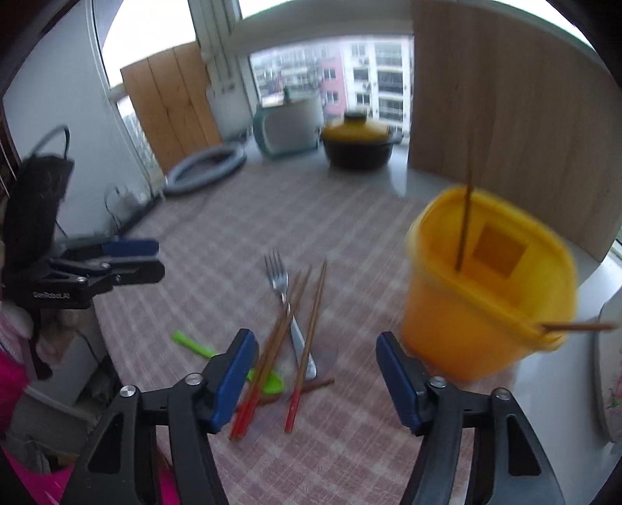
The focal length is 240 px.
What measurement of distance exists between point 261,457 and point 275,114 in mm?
620

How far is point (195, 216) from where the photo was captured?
0.46 meters

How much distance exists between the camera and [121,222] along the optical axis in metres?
0.50

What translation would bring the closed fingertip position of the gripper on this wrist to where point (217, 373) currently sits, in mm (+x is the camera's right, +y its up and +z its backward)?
(-37, -2, 51)

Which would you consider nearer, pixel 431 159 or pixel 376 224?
pixel 376 224

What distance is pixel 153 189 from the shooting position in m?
0.61

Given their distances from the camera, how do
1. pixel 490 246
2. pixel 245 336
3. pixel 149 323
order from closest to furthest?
pixel 245 336 → pixel 490 246 → pixel 149 323

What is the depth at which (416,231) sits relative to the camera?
14.7 centimetres

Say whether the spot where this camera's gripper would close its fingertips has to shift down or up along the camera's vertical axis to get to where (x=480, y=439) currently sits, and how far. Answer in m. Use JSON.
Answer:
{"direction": "down", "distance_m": 0.023}

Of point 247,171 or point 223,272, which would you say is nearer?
point 223,272

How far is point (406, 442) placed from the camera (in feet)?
0.56

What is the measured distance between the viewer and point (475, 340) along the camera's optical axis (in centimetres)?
13.1

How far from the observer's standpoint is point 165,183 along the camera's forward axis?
54.1 centimetres

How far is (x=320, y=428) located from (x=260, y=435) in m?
0.06

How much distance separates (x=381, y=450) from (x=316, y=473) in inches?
2.55

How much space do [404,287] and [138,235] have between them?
57.9 centimetres

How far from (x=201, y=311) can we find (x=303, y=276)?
0.15m

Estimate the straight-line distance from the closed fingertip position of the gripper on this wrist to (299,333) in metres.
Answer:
0.14

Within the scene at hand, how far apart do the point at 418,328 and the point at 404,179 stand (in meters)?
0.35

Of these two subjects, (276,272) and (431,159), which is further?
(431,159)

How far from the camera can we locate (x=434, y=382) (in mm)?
71

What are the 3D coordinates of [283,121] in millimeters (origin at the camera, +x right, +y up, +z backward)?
(-69, 353, -483)

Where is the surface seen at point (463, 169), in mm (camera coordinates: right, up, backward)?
(309, 207, -387)

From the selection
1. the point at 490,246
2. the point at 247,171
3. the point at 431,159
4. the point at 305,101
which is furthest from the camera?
the point at 247,171

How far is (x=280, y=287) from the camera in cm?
30.9

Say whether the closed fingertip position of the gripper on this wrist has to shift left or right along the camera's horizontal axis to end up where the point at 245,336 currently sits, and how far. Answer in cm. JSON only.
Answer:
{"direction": "left", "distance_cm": 3.3}

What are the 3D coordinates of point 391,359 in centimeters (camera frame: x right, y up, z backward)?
(3.3, -3.8, -9.2)
